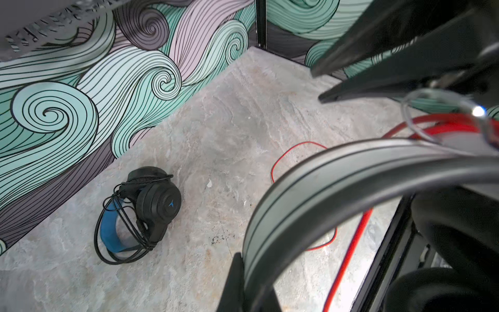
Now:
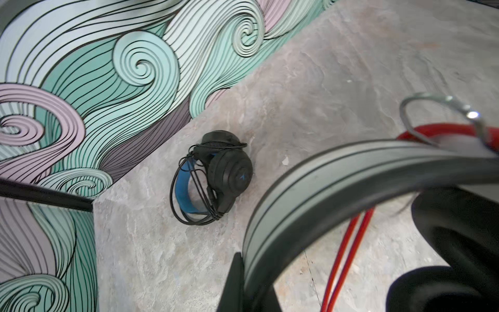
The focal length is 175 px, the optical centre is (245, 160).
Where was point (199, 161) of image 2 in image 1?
[126, 199]
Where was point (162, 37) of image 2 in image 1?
[76, 87]
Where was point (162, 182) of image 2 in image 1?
[83, 230]
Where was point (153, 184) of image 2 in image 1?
[70, 235]
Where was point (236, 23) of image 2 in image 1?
[154, 74]
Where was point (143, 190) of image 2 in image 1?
[56, 245]
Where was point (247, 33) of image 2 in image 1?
[165, 81]
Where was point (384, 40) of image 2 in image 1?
[268, 89]
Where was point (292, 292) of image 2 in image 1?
hidden
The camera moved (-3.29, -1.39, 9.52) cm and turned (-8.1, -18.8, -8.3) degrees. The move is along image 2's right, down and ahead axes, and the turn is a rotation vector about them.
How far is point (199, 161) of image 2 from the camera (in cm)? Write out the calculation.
Match in image 1: (126, 199)
Lens distortion: small
Without the rotation = (126, 199) rotated by (8.1, 18.8, 8.3) degrees = (196, 159)
Parallax in x = 196 - 199 = -3 px, too small to triangulate
Depth ≈ 49.0 cm
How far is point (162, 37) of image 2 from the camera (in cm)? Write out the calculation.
Match in image 1: (76, 87)
Lens distortion: small, but non-square pixels can throw off triangulation
Depth ≈ 42.0 cm
